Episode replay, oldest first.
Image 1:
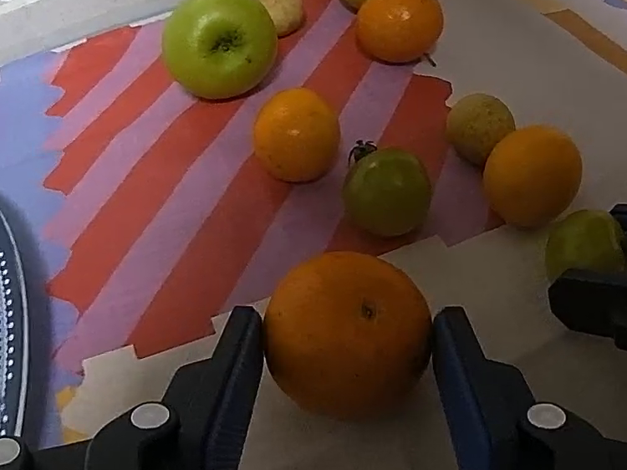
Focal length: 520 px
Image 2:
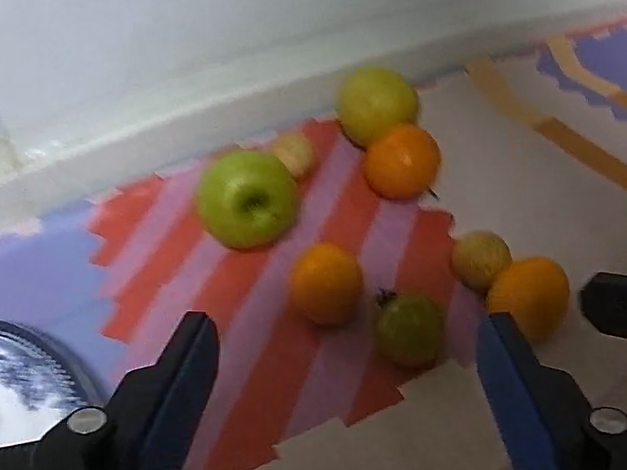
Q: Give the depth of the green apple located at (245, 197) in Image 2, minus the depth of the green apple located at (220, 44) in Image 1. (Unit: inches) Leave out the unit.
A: 1.4
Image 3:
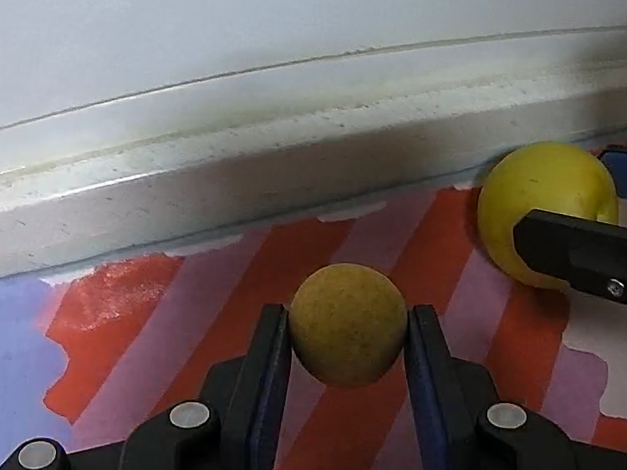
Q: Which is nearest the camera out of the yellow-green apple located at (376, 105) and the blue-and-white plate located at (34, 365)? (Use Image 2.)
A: blue-and-white plate
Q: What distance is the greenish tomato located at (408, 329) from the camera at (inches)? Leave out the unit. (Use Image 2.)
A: 7.3
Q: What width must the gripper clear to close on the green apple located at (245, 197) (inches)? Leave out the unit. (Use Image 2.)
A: 1.9
